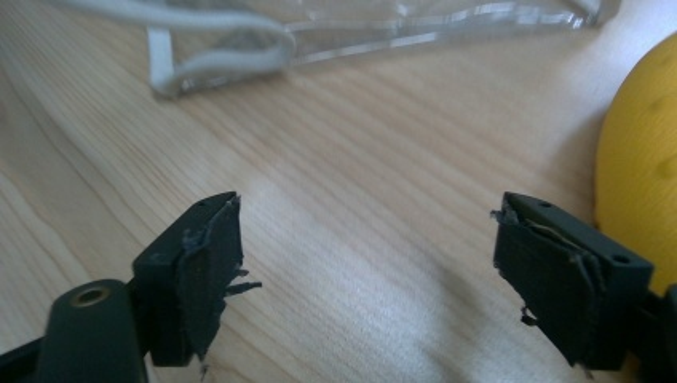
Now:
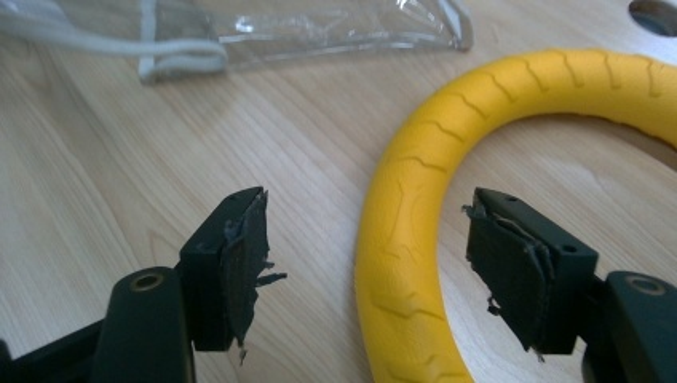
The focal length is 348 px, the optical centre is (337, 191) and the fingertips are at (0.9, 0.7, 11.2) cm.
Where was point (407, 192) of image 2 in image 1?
out of view
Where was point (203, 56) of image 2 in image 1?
[255, 50]
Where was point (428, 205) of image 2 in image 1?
out of view
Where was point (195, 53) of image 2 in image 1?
[247, 39]
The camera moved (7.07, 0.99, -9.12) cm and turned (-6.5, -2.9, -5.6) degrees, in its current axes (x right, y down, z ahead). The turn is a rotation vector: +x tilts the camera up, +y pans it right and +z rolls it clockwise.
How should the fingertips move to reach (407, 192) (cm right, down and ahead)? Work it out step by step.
In image 1: out of view, so can't triangulate
Depth ≈ 17.1 cm
Right of the camera = (x - centre x) · depth / focal length = (407 - 337) · 17.1 / 348 = 3.4 cm
Down from the camera = (y - centre y) · depth / focal length = (192 - 191) · 17.1 / 348 = 0.0 cm
Offset = (right, down, depth) - fingertips = (3.4, 0.0, 17.1) - (0.9, 0.7, 11.2) = (2.5, -0.7, 5.9) cm
Between the fingers? no
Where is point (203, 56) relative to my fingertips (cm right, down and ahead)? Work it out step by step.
In image 1: (255, 50)
Lens distortion: small
With the camera's turn undone = (255, 50) rotated by (6.5, 2.9, 5.6) degrees = (286, -4)
Disparity in x = 286 - 203 = 83 px
Pixels from centre = 286 - 337 = -51 px
Depth = (focal length · move right - pixels from centre · move ahead) / disparity = (348 · 7.07 - (-51) · (-9.12)) / 83 = (2460.36 - 465.12) / 83 = 1995.24 / 83 = 24.0 cm
Right of the camera = (x - centre x) · depth / focal length = (203 - 337) · 24.0 / 348 = -9.2 cm
Down from the camera = (y - centre y) · depth / focal length = (56 - 191) · 24.0 / 348 = -9.3 cm
Offset = (right, down, depth) - fingertips = (-9.2, -9.3, 24.0) - (0.9, 0.7, 11.2) = (-10.1, -10.0, 12.8) cm
Between the fingers? no
